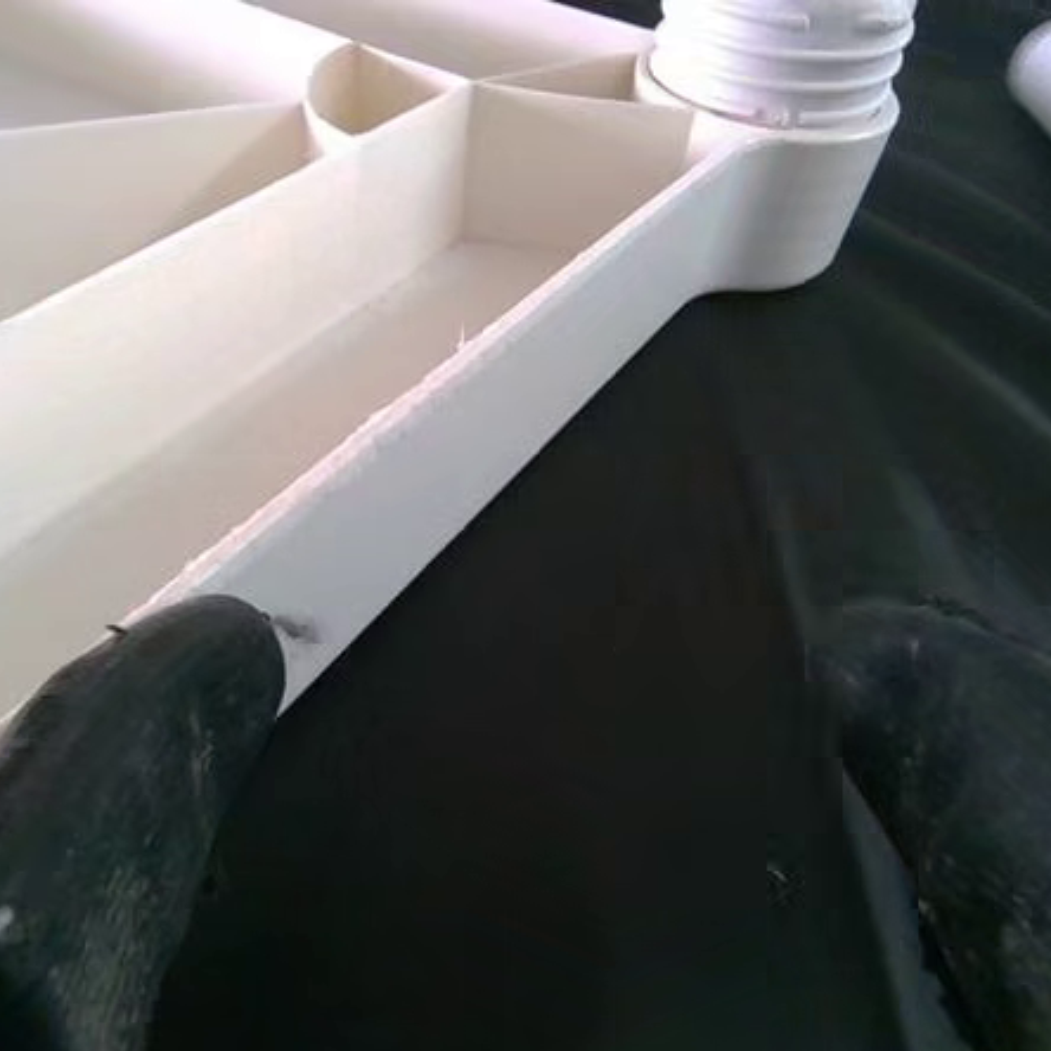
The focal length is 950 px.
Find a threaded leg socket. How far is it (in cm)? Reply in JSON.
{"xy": [784, 98], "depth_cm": 19.2}
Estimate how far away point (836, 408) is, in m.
0.20
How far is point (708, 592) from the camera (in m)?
0.16
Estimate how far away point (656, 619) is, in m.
0.15
